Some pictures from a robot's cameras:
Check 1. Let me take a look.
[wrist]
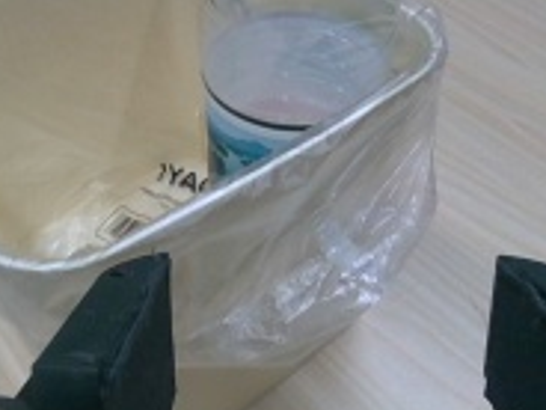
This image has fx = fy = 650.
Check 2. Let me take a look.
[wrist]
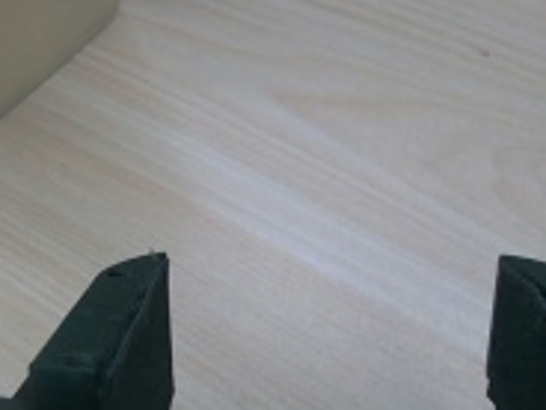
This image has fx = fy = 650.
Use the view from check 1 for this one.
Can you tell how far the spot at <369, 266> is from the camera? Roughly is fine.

199 mm.

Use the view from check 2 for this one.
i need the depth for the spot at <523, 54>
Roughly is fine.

231 mm.

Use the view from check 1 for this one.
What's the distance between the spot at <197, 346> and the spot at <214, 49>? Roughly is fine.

89 mm.

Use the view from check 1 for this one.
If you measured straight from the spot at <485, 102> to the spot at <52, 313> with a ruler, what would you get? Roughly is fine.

338 mm.

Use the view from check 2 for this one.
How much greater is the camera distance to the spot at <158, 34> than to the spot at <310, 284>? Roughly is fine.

70 mm.

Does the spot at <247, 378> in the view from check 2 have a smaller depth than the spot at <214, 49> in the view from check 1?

Yes.

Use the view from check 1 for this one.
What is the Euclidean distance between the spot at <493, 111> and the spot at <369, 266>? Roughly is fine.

250 mm.

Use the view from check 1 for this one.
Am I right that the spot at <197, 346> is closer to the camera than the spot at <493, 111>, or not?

Yes.

